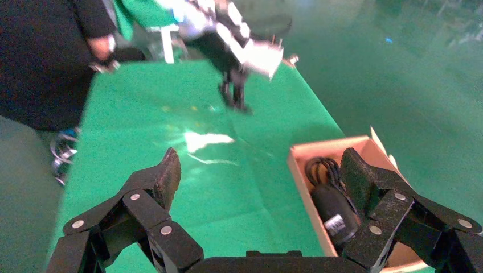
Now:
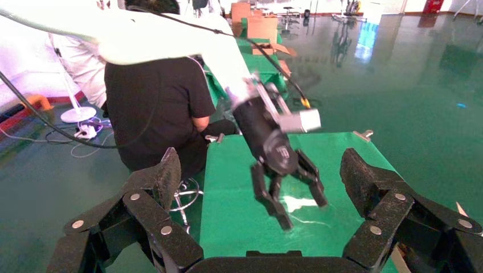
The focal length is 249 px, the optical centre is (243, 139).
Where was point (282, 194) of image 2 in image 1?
[182, 130]
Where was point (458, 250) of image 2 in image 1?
on the gripper
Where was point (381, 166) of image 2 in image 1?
[302, 95]
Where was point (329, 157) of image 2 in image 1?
[246, 87]
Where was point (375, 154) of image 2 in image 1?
[297, 83]
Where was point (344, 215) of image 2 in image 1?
[255, 150]
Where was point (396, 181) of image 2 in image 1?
on the gripper
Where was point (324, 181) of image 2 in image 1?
[237, 114]
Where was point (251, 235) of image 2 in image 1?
hidden
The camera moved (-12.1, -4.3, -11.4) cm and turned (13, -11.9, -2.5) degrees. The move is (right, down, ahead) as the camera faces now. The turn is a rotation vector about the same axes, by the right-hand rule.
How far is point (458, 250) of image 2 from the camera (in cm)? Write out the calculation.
Same point in image 1: it moves with the camera, so can't triangulate
Depth ≈ 7.8 cm
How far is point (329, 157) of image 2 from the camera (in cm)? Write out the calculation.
Same point in image 1: (246, 87)
Lens distortion: small
With the camera's turn undone = (246, 87) rotated by (-13, 11.9, 2.5) degrees = (299, 145)
Shift in x = 299 - 329 = -30 px
Pixels from centre = 299 - 243 = 56 px
Depth = (focal length · move right - pixels from centre · move ahead) / shift = (249 · (-12.1) - 56 · (-11.4)) / (-30) = (-3012.9 - (-638.4)) / (-30) = -2374.5 / (-30) = 79.2 cm
